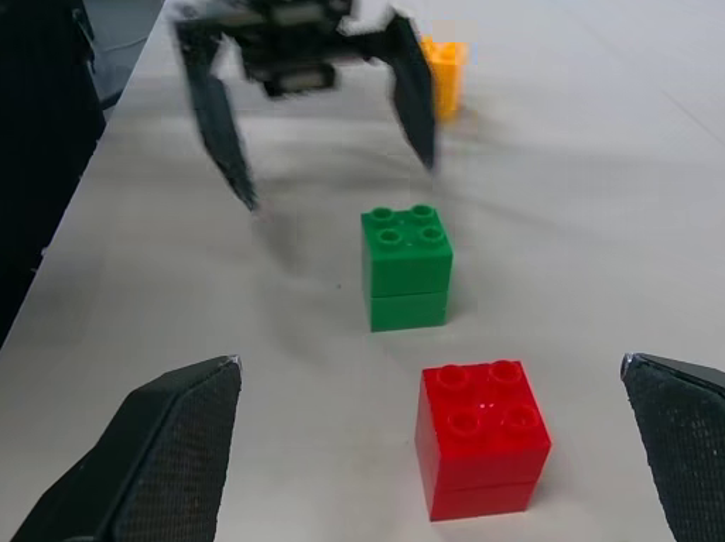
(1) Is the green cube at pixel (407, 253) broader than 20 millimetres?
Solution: Yes.
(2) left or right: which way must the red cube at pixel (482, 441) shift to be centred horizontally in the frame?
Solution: Left.
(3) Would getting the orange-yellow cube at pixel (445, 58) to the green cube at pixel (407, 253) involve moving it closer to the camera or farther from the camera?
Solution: Closer.
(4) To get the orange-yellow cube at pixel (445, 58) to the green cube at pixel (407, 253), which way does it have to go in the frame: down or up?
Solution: Down.
